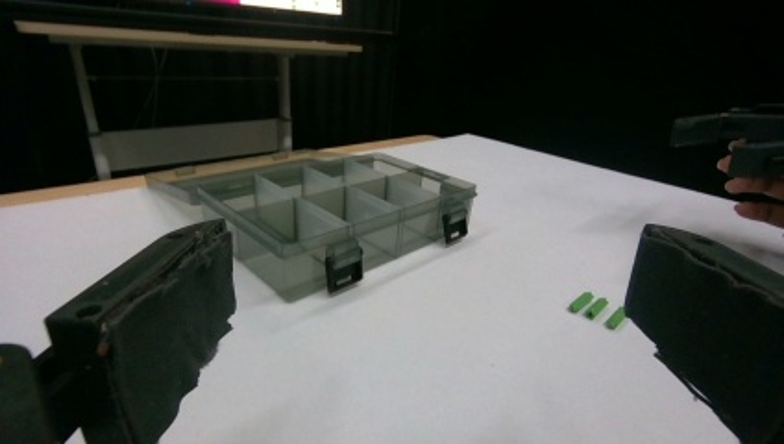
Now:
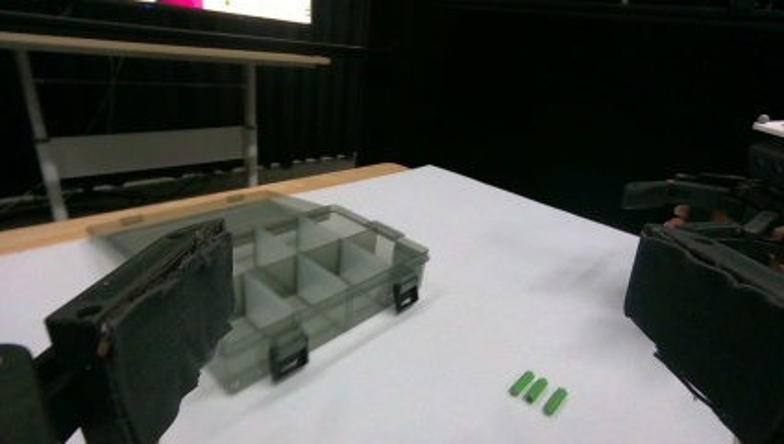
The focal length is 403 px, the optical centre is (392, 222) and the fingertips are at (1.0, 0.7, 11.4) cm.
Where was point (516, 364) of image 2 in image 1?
[572, 288]
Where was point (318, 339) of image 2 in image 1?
[370, 263]
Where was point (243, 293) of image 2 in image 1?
[295, 218]
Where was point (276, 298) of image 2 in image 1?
[328, 217]
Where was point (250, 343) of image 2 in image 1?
[307, 248]
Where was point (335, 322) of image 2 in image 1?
[385, 251]
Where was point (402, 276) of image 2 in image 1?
[451, 207]
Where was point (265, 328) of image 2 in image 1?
[322, 235]
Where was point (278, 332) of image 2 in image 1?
[334, 242]
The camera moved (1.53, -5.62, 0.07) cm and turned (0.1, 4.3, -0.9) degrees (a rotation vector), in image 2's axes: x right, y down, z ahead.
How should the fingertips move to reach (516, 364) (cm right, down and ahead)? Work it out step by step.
In image 1: (572, 288)
Lens distortion: small
With the camera's turn undone = (572, 288) rotated by (-0.1, -4.3, 0.9) degrees = (536, 289)
Parallax in y = 289 - 364 = -75 px
Pixels from centre = 289 - 222 = 67 px
Depth = (focal length * move down - pixels from centre * move ahead) / parallax = (403 * (-5.62) - 67 * 0.07) / (-75) = (-2264.86 - 4.69) / (-75) = -2269.55 / (-75) = 30.3 cm
Right of the camera = (x - centre x) * depth / focal length = (516 - 392) * 30.3 / 403 = 9.3 cm
Down from the camera = (y - centre y) * depth / focal length = (364 - 222) * 30.3 / 403 = 10.7 cm
From the fingertips = (right, down, depth) - fingertips = (9.3, 10.7, 30.3) - (1.0, 0.7, 11.4) = (8.3, 10.0, 18.9) cm
Would the fingertips close on that exact spot? no
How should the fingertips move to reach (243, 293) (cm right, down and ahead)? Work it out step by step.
In image 1: (295, 218)
Lens distortion: small
With the camera's turn undone = (295, 218) rotated by (-0.1, -4.3, 0.9) degrees = (262, 217)
Parallax in y = 217 - 293 = -76 px
Pixels from centre = 217 - 222 = -5 px
Depth = (focal length * move down - pixels from centre * move ahead) / parallax = (403 * (-5.62) - (-5) * 0.07) / (-76) = (-2264.86 - (-0.35)) / (-76) = -2264.51 / (-76) = 29.8 cm
Right of the camera = (x - centre x) * depth / focal length = (243 - 392) * 29.8 / 403 = -11.0 cm
Down from the camera = (y - centre y) * depth / focal length = (293 - 222) * 29.8 / 403 = 5.3 cm
From the fingertips = (right, down, depth) - fingertips = (-11.0, 5.3, 29.8) - (1.0, 0.7, 11.4) = (-12.0, 4.6, 18.4) cm
Would the fingertips close on that exact spot? no
